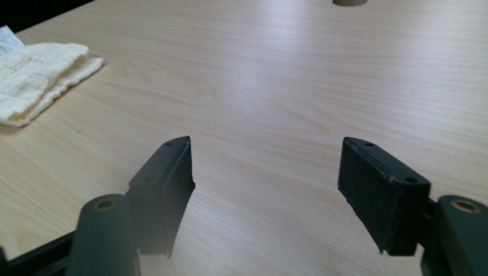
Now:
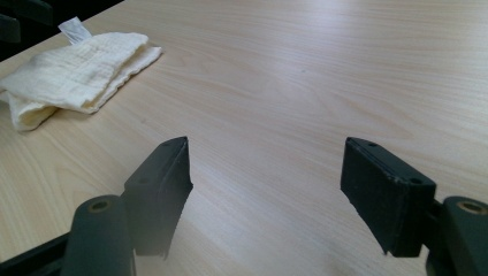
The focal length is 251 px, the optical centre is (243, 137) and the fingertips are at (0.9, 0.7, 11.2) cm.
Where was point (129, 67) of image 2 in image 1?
[67, 78]
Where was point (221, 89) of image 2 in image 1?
[162, 98]
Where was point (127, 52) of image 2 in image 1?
[64, 62]
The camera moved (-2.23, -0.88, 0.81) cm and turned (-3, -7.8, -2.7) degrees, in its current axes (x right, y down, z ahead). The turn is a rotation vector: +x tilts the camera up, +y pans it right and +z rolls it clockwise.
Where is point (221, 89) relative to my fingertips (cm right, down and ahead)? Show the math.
Same point in image 1: (162, 98)
Lens distortion: small
Corrected for the turn = (162, 98) rotated by (3, 7.8, 2.7) degrees = (200, 83)
Parallax in x = 200 - 221 = -21 px
Pixels from centre = 200 - 243 = -43 px
Depth = (focal length × move right - pixels from centre × move ahead) / parallax = (251 × (-2.23) - (-43) × 0.81) / (-21) = (-559.73 - (-34.83)) / (-21) = -524.9 / (-21) = 25.0 cm
Right of the camera = (x - centre x) × depth / focal length = (221 - 243) × 25.0 / 251 = -2.2 cm
Down from the camera = (y - centre y) × depth / focal length = (89 - 137) × 25.0 / 251 = -4.8 cm
Offset = (right, down, depth) - fingertips = (-2.2, -4.8, 25.0) - (0.9, 0.7, 11.2) = (-3.1, -5.5, 13.8) cm
Would the fingertips close on that exact spot? no
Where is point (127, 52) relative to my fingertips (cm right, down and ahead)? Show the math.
Same point in image 1: (64, 62)
Lens distortion: small
Corrected for the turn = (64, 62) rotated by (3, 7.8, 2.7) degrees = (112, 47)
Parallax in x = 112 - 127 = -15 px
Pixels from centre = 112 - 243 = -131 px
Depth = (focal length × move right - pixels from centre × move ahead) / parallax = (251 × (-2.23) - (-131) × 0.81) / (-15) = (-559.73 - (-106.11)) / (-15) = -453.62 / (-15) = 30.2 cm
Right of the camera ≈ -14.2 cm
Down from the camera ≈ -10.4 cm
Offset = (right, down, depth) - fingertips = (-14.2, -10.4, 30.2) - (0.9, 0.7, 11.2) = (-15.1, -11.1, 19.0) cm
Would the fingertips close on that exact spot? no
